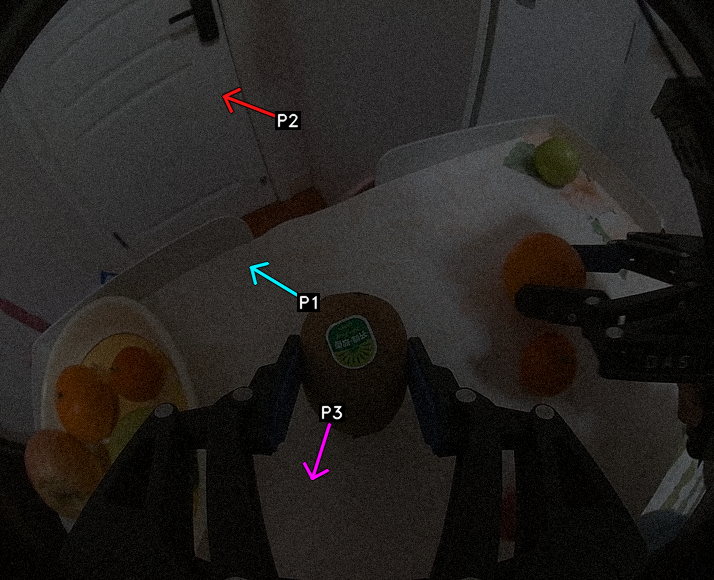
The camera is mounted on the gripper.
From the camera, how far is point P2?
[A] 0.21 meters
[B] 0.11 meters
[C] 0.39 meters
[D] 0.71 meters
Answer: [D]
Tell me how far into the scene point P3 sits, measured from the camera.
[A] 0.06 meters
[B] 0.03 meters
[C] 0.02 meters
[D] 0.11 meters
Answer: [D]
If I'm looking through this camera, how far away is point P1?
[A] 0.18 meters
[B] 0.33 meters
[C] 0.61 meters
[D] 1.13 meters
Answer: [A]
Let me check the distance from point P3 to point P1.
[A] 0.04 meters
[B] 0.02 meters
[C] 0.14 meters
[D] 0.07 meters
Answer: [C]
